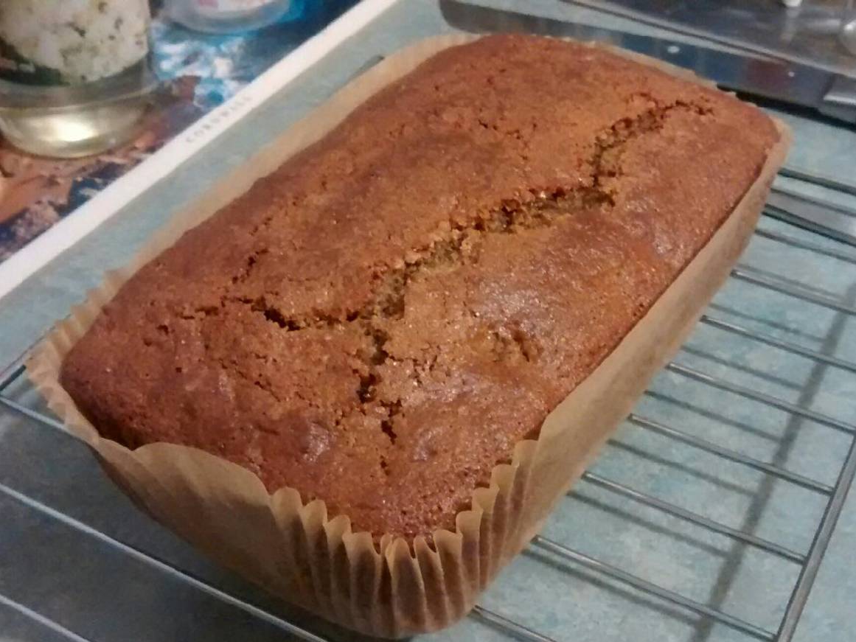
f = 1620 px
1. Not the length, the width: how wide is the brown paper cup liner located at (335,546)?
13.3 centimeters
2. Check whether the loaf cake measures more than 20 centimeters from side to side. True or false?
false
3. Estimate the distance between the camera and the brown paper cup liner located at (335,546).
39.6 centimeters
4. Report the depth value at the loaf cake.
45.3 centimeters
